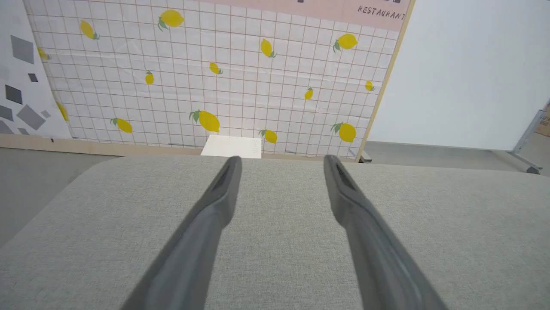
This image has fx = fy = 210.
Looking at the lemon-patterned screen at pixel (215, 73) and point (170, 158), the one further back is the lemon-patterned screen at pixel (215, 73).
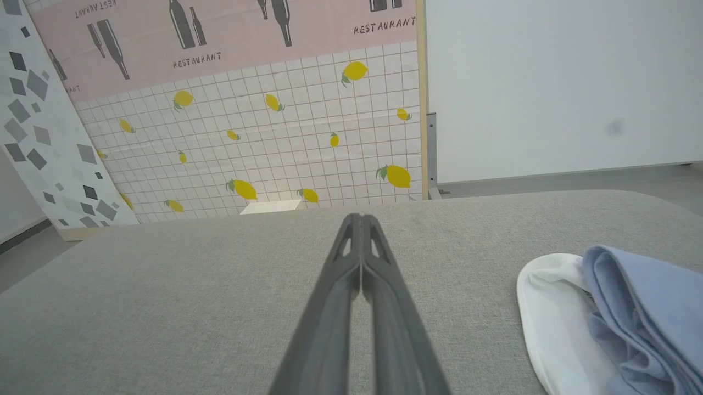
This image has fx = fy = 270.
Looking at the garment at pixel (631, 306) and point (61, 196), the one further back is point (61, 196).
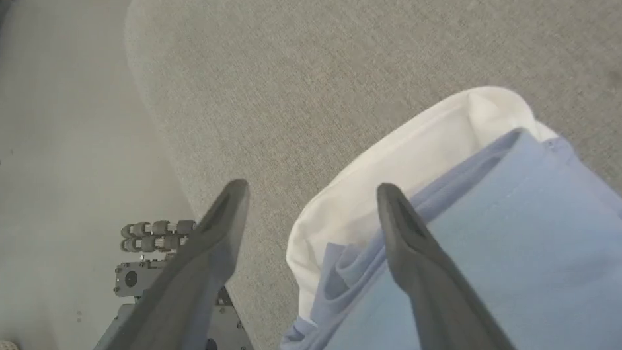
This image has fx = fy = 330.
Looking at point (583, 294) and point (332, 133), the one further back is point (332, 133).
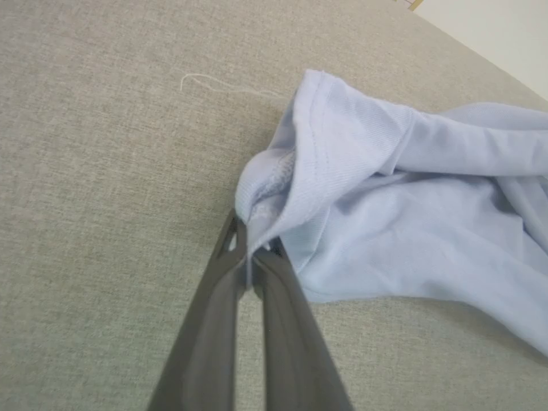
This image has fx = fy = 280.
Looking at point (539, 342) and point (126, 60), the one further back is point (539, 342).
